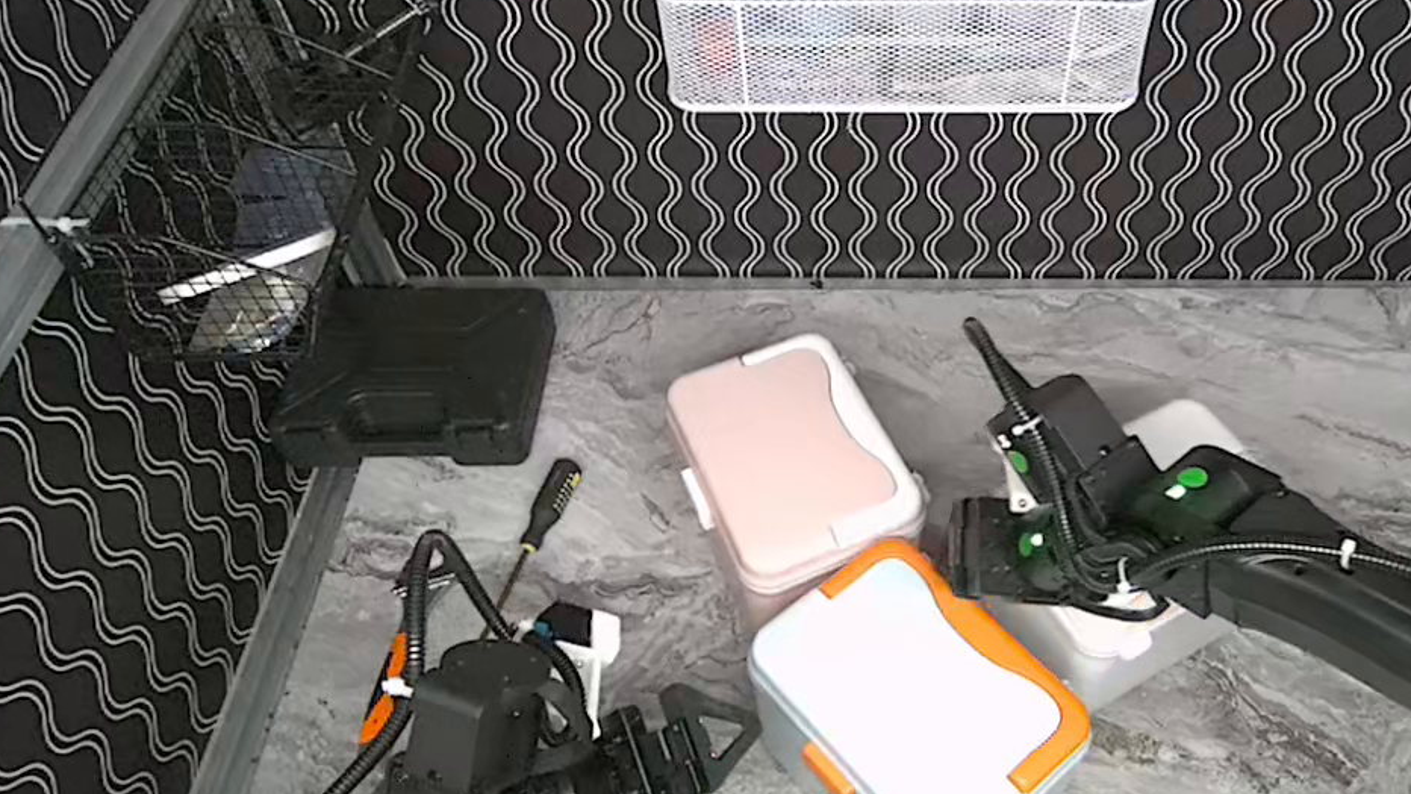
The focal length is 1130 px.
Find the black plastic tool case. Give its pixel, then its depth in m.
(470, 368), 1.093 m
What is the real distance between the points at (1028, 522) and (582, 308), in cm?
66.0
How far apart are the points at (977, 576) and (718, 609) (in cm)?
33.1
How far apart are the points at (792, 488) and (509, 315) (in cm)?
41.6
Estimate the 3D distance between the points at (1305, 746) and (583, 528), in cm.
64.8
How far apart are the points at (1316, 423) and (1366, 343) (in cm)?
13.6
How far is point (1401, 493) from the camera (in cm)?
106.7
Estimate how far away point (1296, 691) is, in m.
0.943
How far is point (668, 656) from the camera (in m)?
0.959
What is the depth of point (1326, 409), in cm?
113.5
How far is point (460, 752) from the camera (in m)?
0.561
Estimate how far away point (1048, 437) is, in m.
0.641
